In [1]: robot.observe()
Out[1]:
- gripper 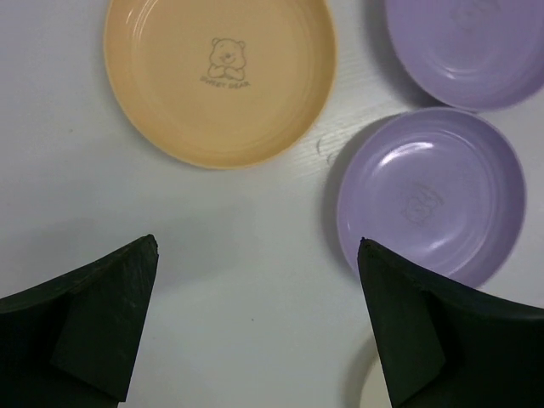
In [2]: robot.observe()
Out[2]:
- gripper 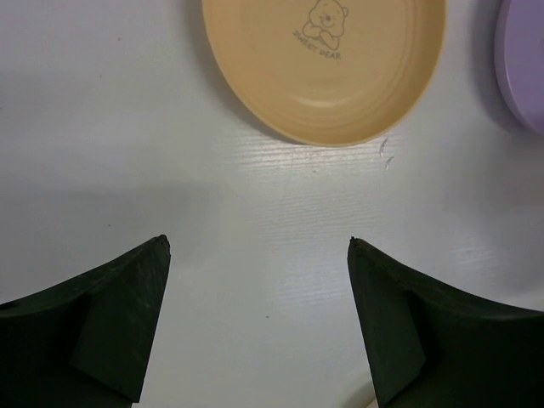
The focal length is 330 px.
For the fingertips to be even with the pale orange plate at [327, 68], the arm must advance 17.9 cm.
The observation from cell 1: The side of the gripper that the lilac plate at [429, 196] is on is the right.
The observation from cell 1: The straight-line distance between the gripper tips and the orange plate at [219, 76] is 21.3 cm.
